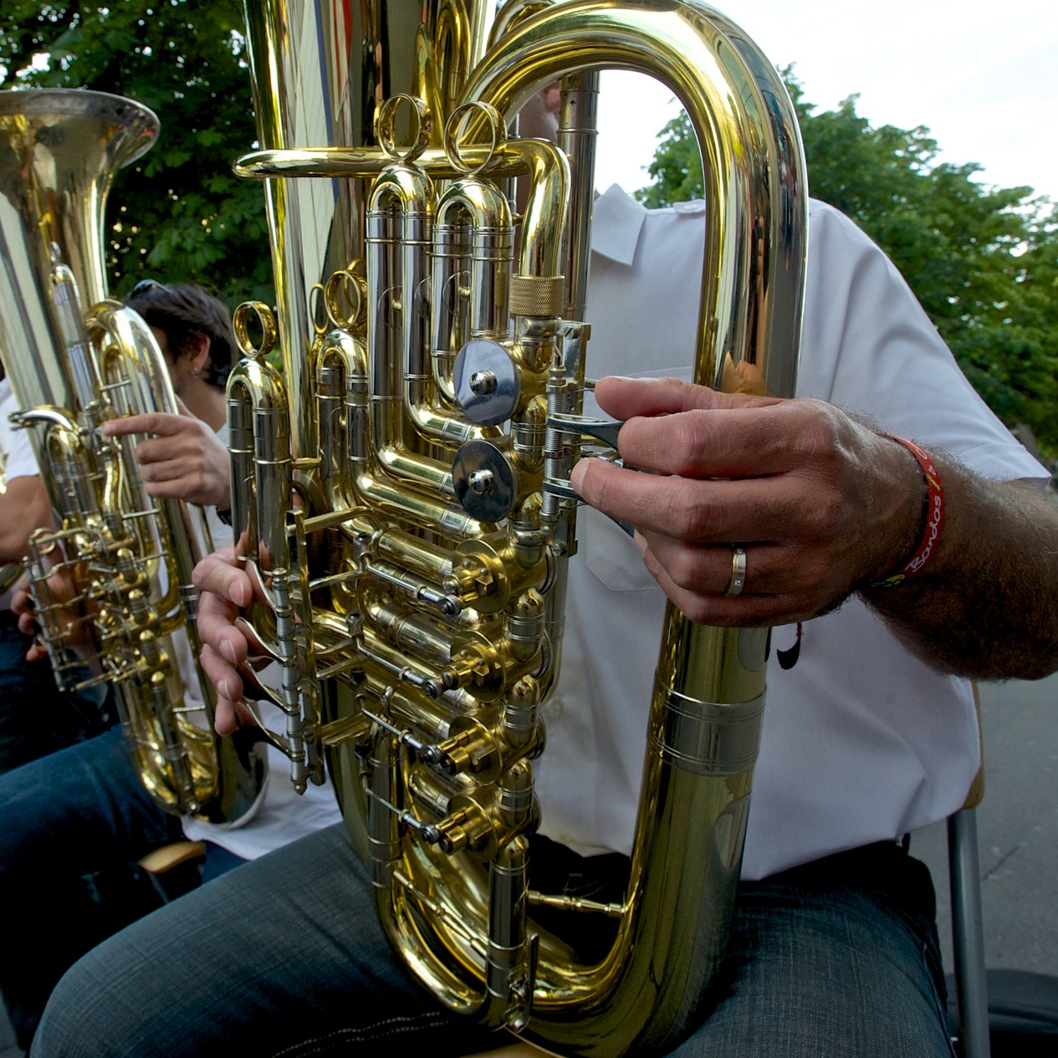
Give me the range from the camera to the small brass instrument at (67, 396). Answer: 129.6 cm
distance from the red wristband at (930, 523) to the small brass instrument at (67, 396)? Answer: 90.1 cm
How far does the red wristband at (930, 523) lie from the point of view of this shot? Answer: 63.5 cm
